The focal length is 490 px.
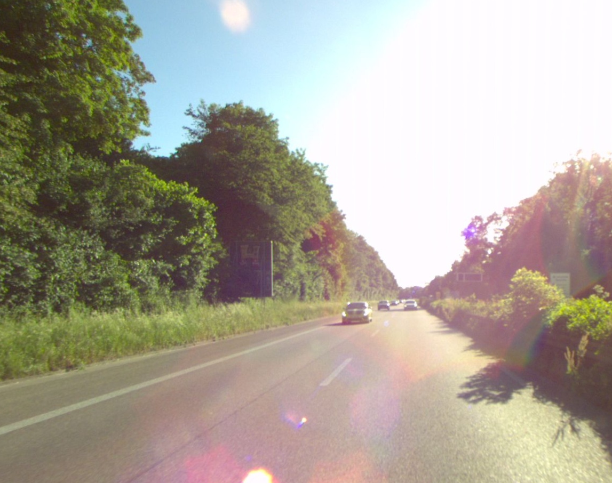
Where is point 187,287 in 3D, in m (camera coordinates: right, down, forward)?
(-6.30, 2.78, 29.43)

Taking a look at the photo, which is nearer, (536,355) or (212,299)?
(536,355)

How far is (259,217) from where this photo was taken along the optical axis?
4390 cm

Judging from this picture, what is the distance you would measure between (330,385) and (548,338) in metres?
4.64

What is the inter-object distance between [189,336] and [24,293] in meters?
5.14

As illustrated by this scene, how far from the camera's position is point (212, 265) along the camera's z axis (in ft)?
99.9

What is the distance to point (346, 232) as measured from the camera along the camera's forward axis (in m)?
75.3

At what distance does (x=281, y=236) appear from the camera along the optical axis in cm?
4664

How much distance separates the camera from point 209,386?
10.3 m

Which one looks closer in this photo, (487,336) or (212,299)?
(487,336)

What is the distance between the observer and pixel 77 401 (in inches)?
368

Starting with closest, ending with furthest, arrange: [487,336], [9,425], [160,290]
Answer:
[9,425] < [487,336] < [160,290]

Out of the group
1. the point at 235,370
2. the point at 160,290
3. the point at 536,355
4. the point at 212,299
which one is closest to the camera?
the point at 536,355

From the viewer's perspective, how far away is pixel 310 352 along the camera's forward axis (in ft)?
51.5

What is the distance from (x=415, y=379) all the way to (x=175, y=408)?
4.45 meters

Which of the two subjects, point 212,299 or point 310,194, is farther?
point 310,194

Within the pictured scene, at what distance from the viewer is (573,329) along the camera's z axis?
816cm

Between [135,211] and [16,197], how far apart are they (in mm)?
8341

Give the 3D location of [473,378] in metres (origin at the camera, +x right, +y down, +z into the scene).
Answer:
(3.44, 2.78, 9.19)

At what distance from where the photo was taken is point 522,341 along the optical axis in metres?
10.8

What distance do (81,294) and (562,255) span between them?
70.0m

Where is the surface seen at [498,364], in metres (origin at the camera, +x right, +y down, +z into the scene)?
(4.63, 2.93, 10.69)

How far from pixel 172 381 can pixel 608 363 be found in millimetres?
8769
